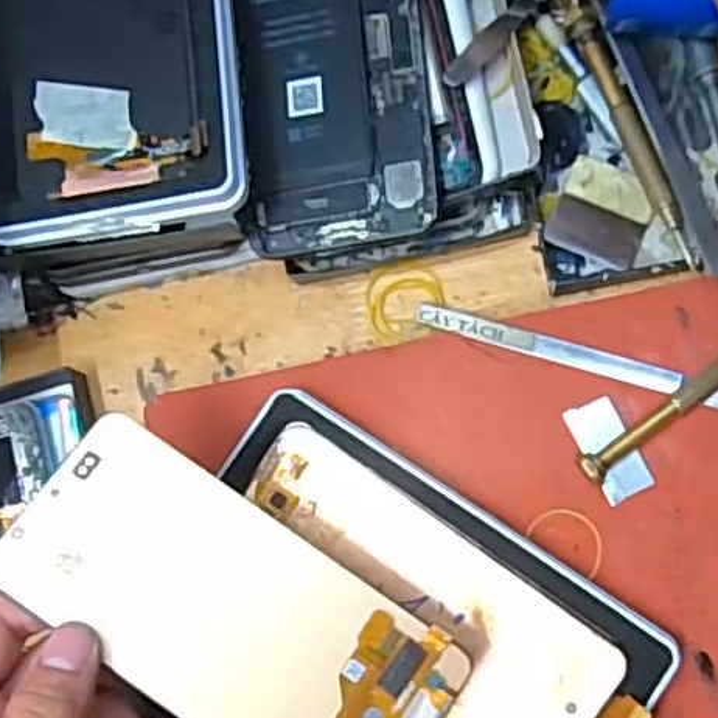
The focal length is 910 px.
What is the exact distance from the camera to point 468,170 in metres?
0.354

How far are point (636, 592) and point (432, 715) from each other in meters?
0.093

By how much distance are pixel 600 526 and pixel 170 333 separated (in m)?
0.195

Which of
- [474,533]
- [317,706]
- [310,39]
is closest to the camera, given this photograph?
[317,706]

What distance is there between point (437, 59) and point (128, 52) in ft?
0.382

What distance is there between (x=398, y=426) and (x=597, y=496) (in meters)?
0.081

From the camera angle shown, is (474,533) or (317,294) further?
(317,294)

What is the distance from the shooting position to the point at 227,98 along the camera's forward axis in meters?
0.345

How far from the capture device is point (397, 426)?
0.358 meters

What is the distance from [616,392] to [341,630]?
0.141 m

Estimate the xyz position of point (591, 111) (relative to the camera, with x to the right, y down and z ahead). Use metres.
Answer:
(0.093, -0.098, 0.372)

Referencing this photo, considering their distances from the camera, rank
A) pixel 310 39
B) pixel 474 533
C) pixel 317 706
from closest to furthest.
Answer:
pixel 317 706 → pixel 474 533 → pixel 310 39

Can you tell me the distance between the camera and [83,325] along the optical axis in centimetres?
40.0

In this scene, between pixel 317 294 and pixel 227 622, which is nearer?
pixel 227 622

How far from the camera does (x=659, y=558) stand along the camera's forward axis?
13.07 inches

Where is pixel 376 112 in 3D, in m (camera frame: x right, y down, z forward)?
(0.007, -0.093, 0.359)

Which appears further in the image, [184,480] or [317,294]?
[317,294]

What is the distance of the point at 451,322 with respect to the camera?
36.6 cm

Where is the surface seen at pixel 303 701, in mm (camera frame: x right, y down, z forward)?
(-18, 112, 288)

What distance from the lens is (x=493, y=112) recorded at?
367 millimetres

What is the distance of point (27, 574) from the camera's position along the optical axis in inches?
11.66

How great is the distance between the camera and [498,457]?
0.351 metres

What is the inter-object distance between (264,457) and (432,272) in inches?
3.99
